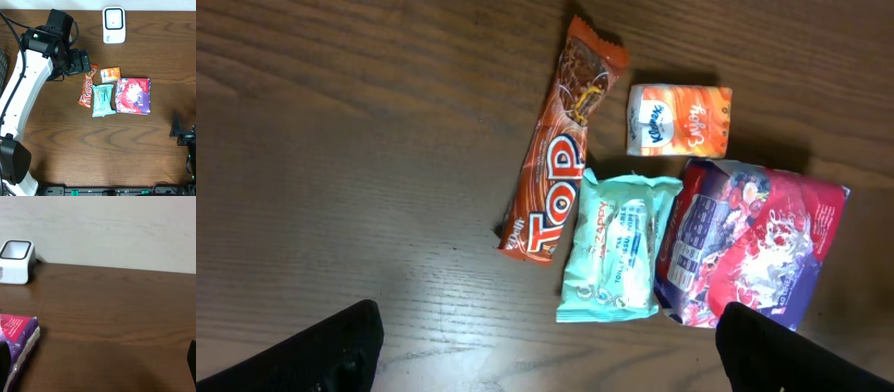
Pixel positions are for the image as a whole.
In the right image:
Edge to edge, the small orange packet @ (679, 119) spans 5 centimeters.
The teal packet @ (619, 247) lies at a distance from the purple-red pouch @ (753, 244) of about 10 centimeters.
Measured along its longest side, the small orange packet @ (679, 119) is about 7 centimeters.
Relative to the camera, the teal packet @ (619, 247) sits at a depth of 26 centimeters.
